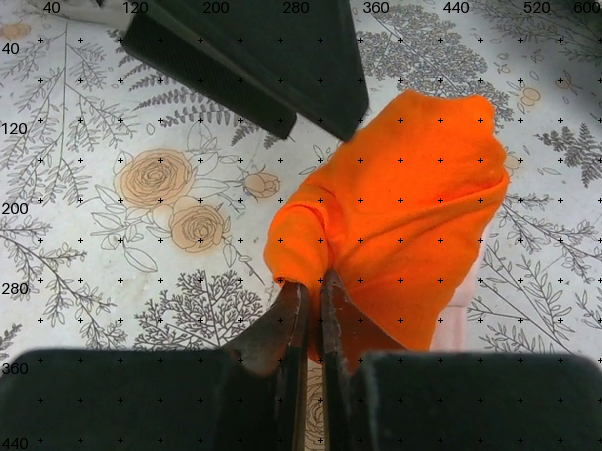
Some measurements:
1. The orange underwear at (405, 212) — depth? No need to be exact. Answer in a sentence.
In this image, the depth of the orange underwear at (405, 212) is roughly 13 centimetres.
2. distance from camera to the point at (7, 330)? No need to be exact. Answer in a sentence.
Looking through the camera, the point at (7, 330) is about 18 centimetres away.
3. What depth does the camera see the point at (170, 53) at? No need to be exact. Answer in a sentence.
The point at (170, 53) has a depth from the camera of 17 centimetres.
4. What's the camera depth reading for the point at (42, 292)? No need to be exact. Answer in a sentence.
Seen from the camera, the point at (42, 292) lies at a depth of 19 centimetres.
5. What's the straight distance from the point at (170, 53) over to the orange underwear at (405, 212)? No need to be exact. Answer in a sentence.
As the crow flies, the point at (170, 53) to the orange underwear at (405, 212) is 11 centimetres.
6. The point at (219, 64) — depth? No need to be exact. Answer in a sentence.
The image puts the point at (219, 64) at a depth of 17 centimetres.
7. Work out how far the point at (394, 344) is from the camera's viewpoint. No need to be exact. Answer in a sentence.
The camera is separated from the point at (394, 344) by 8 centimetres.
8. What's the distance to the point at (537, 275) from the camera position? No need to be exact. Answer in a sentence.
In camera coordinates, the point at (537, 275) has a depth of 19 centimetres.
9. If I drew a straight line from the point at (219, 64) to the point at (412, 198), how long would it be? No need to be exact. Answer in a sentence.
A string stretched from the point at (219, 64) to the point at (412, 198) would measure 10 centimetres.
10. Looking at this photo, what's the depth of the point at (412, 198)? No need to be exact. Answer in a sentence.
The image puts the point at (412, 198) at a depth of 13 centimetres.
